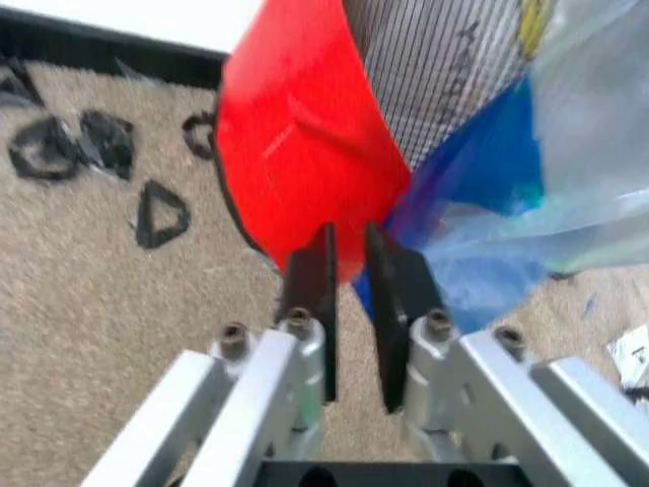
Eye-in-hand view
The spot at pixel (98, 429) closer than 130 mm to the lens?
no
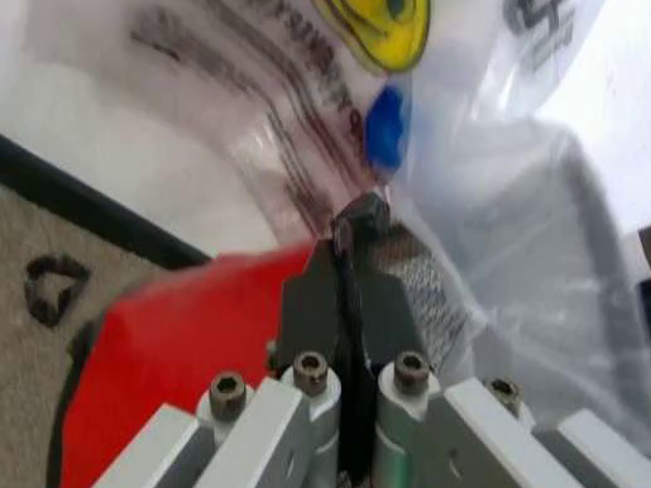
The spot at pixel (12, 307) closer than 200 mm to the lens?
no
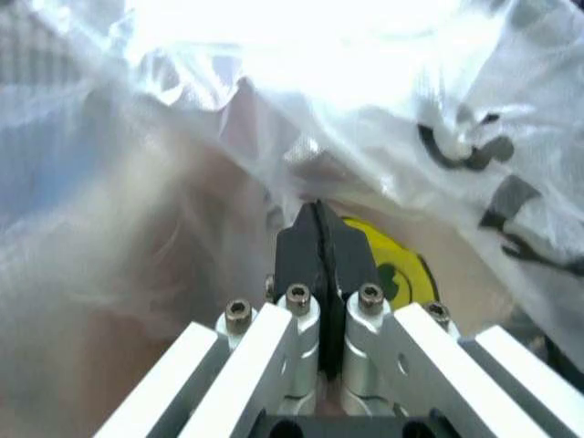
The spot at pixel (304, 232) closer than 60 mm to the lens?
no
